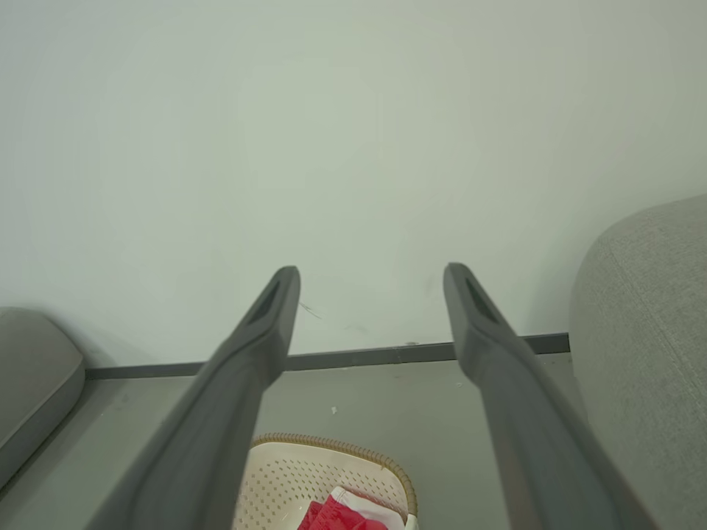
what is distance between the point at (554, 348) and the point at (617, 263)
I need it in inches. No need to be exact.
14 inches
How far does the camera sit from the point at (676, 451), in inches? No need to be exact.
9 inches
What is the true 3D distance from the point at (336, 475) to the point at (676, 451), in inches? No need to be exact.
16 inches
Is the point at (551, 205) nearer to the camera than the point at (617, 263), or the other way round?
the point at (617, 263)
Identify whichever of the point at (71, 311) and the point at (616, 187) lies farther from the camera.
the point at (71, 311)
